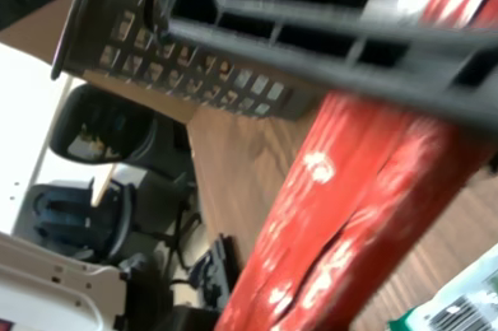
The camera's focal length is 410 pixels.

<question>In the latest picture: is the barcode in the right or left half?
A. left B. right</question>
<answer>B. right</answer>
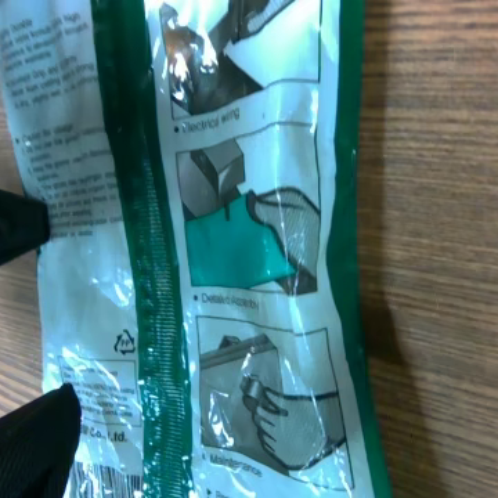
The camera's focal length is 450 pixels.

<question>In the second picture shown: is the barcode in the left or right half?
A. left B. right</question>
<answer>A. left</answer>
